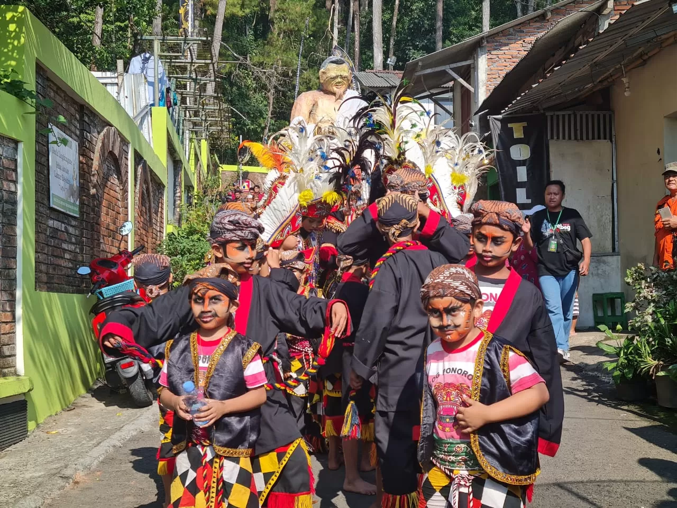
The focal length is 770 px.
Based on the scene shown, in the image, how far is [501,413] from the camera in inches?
119

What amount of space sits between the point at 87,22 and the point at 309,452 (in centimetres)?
1025

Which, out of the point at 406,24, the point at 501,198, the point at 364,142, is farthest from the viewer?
the point at 406,24

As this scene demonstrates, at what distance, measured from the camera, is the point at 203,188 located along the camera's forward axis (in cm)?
2409

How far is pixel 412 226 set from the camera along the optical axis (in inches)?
175

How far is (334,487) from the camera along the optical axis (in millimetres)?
5387

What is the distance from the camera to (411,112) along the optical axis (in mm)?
6051

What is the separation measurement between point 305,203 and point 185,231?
857 centimetres

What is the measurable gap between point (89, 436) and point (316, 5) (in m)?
41.7

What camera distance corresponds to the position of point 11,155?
656 centimetres

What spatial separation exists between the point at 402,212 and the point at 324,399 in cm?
219

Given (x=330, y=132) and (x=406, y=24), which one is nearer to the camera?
(x=330, y=132)

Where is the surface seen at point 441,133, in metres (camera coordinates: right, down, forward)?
(0.81, -0.95, 6.07)

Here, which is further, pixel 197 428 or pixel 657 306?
pixel 657 306

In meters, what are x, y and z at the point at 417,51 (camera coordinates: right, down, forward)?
(4.24, -10.96, 41.62)

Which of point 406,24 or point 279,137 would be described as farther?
point 406,24

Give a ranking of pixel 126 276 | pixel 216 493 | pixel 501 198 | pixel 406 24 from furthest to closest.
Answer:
1. pixel 406 24
2. pixel 501 198
3. pixel 126 276
4. pixel 216 493

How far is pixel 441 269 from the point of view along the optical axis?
3215 mm

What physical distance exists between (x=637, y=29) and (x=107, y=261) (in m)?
6.53

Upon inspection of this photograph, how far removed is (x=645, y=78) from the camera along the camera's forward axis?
35.0ft

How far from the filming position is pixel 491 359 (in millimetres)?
3105

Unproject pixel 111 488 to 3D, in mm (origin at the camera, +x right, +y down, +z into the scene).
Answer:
(-1619, 1668, 5492)

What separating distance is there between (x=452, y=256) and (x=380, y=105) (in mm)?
1752
